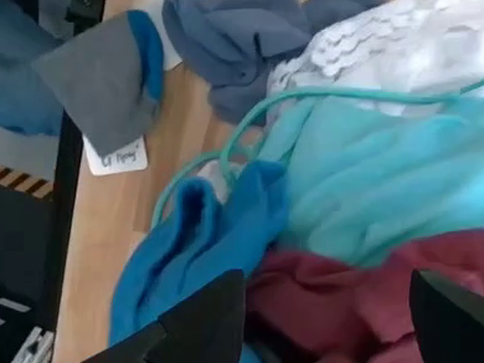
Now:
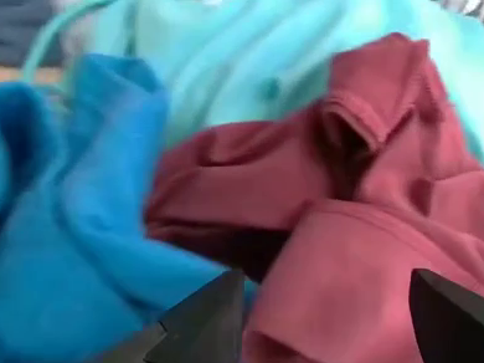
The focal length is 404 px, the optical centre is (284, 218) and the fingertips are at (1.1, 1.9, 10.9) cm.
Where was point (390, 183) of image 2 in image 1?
out of view
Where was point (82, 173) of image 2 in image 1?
[207, 258]
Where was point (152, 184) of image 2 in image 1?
[252, 272]
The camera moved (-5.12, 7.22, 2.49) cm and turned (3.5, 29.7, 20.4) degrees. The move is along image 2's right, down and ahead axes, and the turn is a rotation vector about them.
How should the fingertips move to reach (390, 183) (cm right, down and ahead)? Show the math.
Same point in image 1: out of view, so can't triangulate
Depth ≈ 13.0 cm
Right of the camera = (x − centre x) × depth / focal length = (390 − 284) × 13.0 / 404 = 3.4 cm
Down from the camera = (y − centre y) × depth / focal length = (183 − 218) × 13.0 / 404 = -1.1 cm
From the fingertips = (right, down, depth) − fingertips = (3.4, -1.1, 13.0) − (1.1, 1.9, 10.9) = (2.3, -3.0, 2.1) cm
Is that point where the fingertips would close? no
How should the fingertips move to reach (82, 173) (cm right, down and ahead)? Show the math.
Same point in image 1: (207, 258)
Lens distortion: small
With the camera's turn undone = (207, 258) rotated by (-3.5, -29.7, -20.4) degrees = (-25, 374)
Parallax in y = 374 − 173 = 201 px
Pixels from centre = 374 − 218 = 156 px
Depth = (focal length × move down − pixels from centre × move ahead) / parallax = (404 × 7.22 − 156 × 2.49) / 201 = (2916.88 − 388.44) / 201 = 2528.44 / 201 = 12.6 cm
Right of the camera = (x − centre x) × depth / focal length = (82 − 284) × 12.6 / 404 = -6.3 cm
Down from the camera = (y − centre y) × depth / focal length = (173 − 218) × 12.6 / 404 = -1.4 cm
From the fingertips = (right, down, depth) − fingertips = (-6.3, -1.4, 12.6) − (1.1, 1.9, 10.9) = (-7.4, -3.3, 1.7) cm
Is that point where the fingertips would close? no
